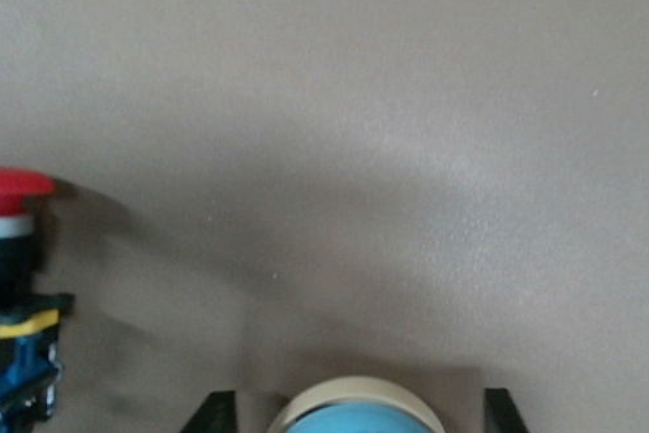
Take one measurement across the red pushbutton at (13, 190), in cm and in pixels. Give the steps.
Physical span ≈ 1.2 cm
Edge pixels: (13, 168), (13, 214)
Apparent span = 214 − 168 = 46 px
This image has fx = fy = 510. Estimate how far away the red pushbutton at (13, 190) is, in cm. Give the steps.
Distance from the camera = focal length × physical span ÷ apparent span = 510 × 1.2 ÷ 46 = 13.3 cm
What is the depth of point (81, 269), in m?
0.15
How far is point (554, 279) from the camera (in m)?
0.17
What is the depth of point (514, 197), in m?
0.16
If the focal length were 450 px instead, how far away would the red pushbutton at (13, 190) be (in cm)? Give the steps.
Distance from the camera = focal length × physical span ÷ apparent span = 450 × 1.2 ÷ 46 = 11.7 cm
